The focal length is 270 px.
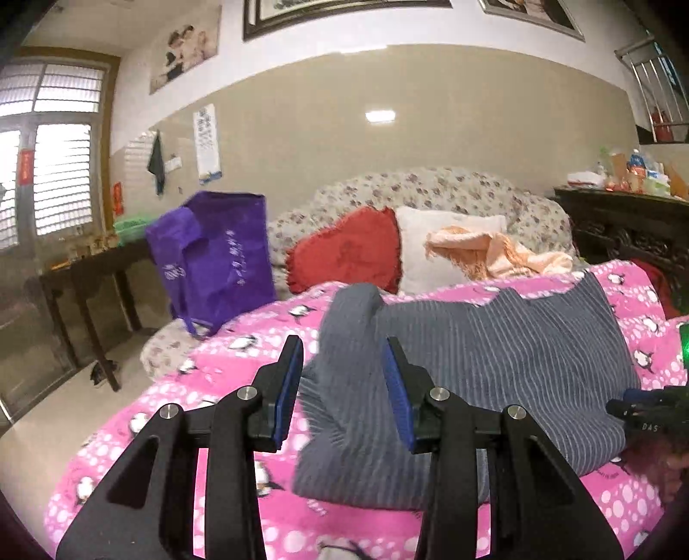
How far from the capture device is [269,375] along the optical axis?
0.09 m

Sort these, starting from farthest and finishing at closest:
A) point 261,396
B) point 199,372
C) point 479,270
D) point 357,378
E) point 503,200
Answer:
point 503,200 > point 479,270 > point 199,372 > point 357,378 > point 261,396

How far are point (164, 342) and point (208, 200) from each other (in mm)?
379

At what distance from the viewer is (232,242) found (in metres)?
0.62

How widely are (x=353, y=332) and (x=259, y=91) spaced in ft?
5.10

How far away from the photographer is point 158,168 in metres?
1.44

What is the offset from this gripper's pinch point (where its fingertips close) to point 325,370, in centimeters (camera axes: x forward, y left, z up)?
(14.2, 1.6, -5.9)

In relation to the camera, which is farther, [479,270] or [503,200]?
[503,200]

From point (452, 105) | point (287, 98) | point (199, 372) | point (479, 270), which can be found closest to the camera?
point (199, 372)

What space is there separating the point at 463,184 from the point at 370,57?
35.44 inches

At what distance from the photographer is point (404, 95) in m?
1.07

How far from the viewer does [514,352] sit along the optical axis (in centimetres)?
25.9

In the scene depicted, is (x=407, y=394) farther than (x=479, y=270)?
No

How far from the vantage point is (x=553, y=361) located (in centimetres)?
23.2

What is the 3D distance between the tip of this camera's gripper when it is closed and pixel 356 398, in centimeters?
13.9

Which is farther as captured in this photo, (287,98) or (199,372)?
(287,98)

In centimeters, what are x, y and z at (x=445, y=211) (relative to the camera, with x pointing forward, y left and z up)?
(85.0, -36.6, 24.6)

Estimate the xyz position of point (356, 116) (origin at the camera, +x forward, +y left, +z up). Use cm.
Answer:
(115.8, -8.1, 84.1)

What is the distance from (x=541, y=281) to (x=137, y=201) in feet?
8.03

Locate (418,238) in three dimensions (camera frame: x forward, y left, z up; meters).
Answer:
(0.812, -0.248, 0.139)

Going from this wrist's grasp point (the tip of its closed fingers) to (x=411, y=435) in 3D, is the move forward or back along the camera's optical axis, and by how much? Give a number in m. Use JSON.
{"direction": "back", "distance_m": 0.062}

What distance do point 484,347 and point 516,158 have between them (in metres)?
1.26

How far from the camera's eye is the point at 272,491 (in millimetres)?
186

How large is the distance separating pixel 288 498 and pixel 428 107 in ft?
4.85

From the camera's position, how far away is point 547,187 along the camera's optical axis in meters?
1.02

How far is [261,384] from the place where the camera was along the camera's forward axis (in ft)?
0.28

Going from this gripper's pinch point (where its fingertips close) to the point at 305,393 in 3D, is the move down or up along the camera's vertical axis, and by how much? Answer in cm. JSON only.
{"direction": "down", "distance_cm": 8.3}
